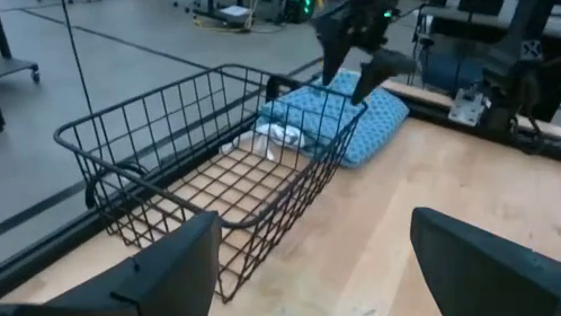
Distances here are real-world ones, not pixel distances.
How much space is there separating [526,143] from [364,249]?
0.440m

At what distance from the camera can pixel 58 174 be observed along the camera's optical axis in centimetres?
188.2

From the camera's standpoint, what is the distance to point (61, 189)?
1784 mm

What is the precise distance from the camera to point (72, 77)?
2905mm

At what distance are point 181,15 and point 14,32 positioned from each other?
188.2 cm

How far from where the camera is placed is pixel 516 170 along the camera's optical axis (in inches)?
23.56

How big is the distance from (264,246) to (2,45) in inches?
129.98

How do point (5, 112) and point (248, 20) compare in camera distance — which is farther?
point (248, 20)

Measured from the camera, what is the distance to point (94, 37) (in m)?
3.772

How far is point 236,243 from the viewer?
1.341 ft

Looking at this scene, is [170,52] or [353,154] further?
[170,52]

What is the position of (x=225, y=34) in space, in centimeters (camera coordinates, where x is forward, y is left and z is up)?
(423.4, 63.4, 143.0)

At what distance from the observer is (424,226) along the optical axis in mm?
99

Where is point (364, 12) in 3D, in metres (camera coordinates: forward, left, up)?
(0.480, -0.111, 0.191)

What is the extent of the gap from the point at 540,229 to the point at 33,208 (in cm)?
190.0

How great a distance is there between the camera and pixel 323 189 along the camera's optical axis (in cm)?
51.0

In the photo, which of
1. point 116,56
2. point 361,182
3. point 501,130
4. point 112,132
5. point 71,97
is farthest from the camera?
point 116,56

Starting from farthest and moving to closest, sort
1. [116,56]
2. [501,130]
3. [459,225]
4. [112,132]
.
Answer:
[116,56], [112,132], [501,130], [459,225]

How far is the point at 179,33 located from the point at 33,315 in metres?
4.457

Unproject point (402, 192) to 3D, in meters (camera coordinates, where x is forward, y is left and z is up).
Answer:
(0.520, -0.174, -0.049)

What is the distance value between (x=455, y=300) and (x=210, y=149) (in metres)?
0.484

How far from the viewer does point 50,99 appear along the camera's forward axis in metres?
2.559

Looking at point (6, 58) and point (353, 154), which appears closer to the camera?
point (353, 154)
